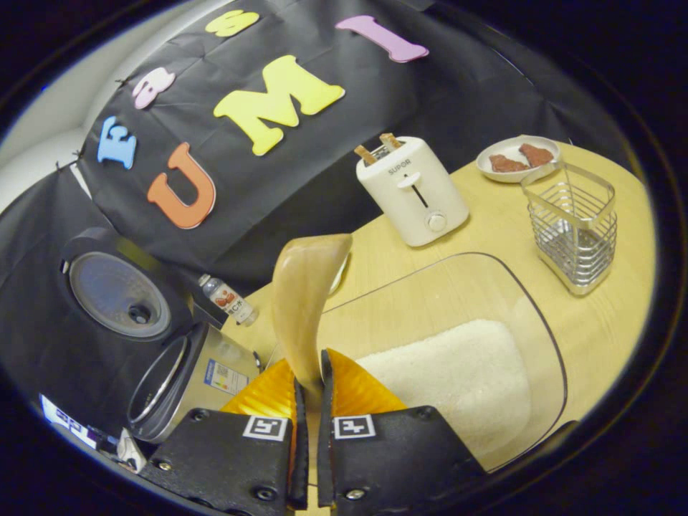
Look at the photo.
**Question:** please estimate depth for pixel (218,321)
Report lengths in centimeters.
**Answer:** 77.7

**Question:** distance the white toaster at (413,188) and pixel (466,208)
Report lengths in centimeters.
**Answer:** 11.3

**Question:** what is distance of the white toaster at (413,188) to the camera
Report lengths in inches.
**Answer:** 12.1

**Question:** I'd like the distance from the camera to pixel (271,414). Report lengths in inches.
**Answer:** 2.7

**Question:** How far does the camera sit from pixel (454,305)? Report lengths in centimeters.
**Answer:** 25.8

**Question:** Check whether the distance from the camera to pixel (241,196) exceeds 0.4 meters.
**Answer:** yes

